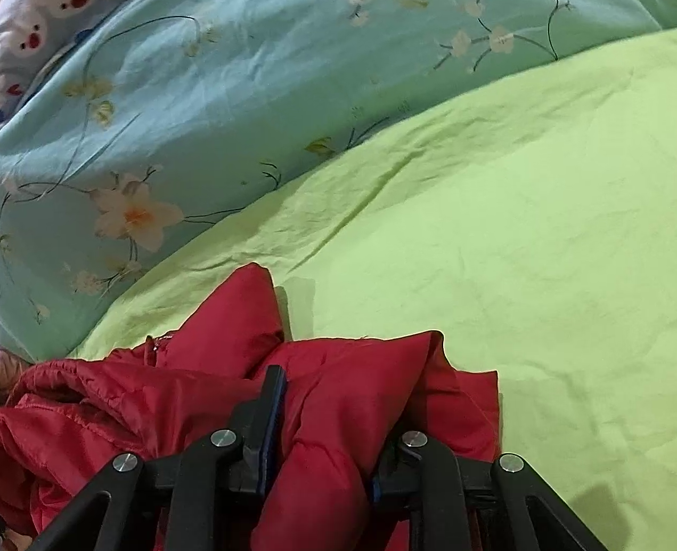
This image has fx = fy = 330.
> Is pixel x=586, y=313 set back farther from the camera than pixel x=420, y=226? Return a boolean.
false
> Please report the distance between the lens and pixel x=551, y=142. Answer in centimeters. Round it.
20 centimeters
> Depth estimate for pixel x=88, y=319, please. Answer in centimeters. Round it.
40 centimeters
> how far away is pixel x=144, y=209 from the camera in this shot
Answer in centimeters. Round it.
29 centimeters
> How far back from the lens is pixel x=105, y=330 in centimeters? Round it.
38 centimeters
> Depth of pixel x=489, y=245 from the viewer in centimeters? Round it.
19 centimeters
> Measure how far pixel x=489, y=245 and pixel x=88, y=319 are from each other. Answer in centimeters. Round it.
53 centimeters
